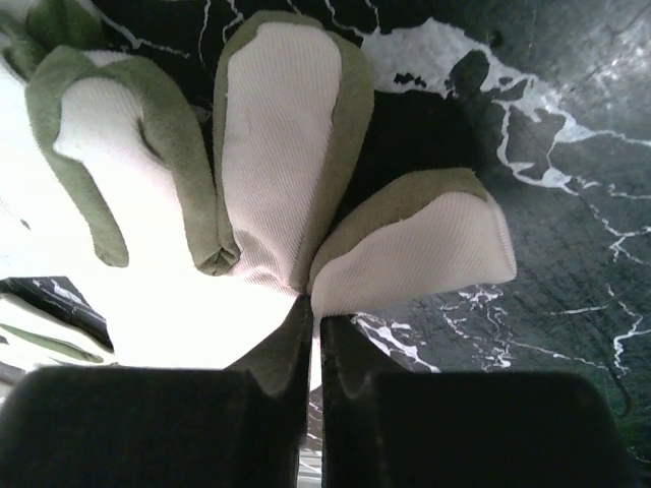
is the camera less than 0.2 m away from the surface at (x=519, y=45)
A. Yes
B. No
A
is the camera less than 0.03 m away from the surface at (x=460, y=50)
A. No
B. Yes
A
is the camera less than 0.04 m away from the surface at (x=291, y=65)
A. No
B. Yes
A
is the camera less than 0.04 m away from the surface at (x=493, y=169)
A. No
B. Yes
A
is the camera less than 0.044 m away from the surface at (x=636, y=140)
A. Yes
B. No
B
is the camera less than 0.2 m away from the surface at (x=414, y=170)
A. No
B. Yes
B
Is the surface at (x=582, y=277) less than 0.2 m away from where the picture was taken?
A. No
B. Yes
B
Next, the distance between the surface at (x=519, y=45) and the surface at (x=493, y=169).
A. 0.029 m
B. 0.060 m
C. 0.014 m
A
